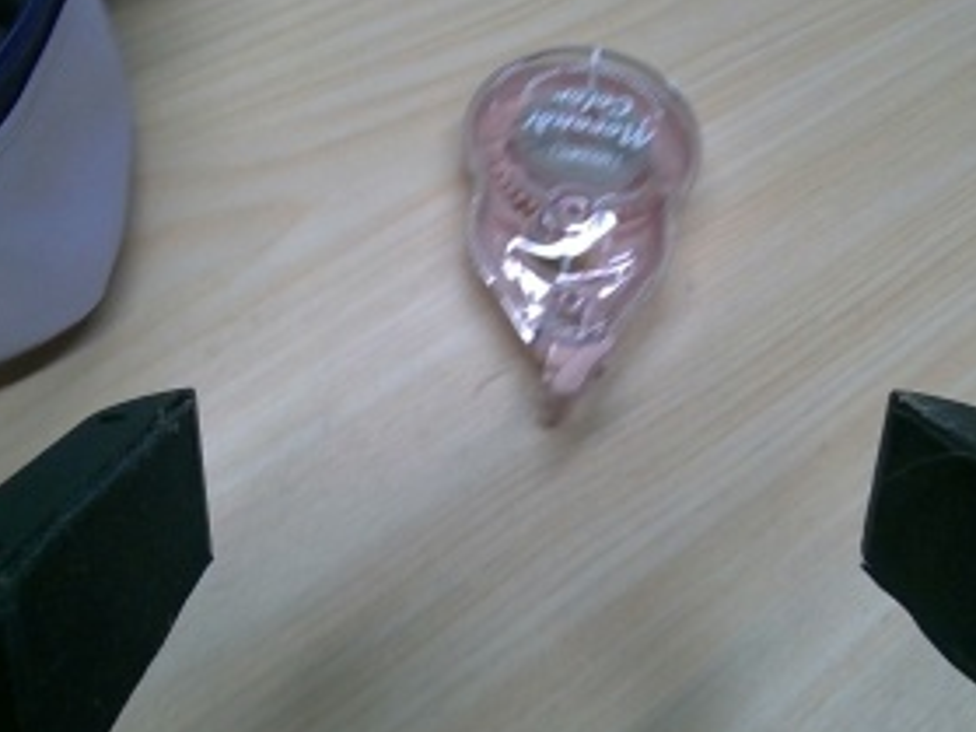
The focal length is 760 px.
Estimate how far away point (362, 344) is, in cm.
14.8
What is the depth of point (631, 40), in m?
0.202
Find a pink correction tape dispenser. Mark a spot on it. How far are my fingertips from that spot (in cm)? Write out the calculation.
Where the fingertips would meet: pixel (537, 436), depth: about 11.4 cm
Pink correction tape dispenser: pixel (582, 131), depth: about 16.4 cm
Forward = object depth - fingertip depth = 16.4 - 11.4 = 5.0 cm
Right of the fingertips: about 1.4 cm
Down from the fingertips: about -6.2 cm
Straight-line distance = sqrt(forward^2 + right^2 + down^2) = sqrt(5.0^2 + 1.4^2 + (-6.2)^2) = 8.1 cm
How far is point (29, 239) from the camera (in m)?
0.126
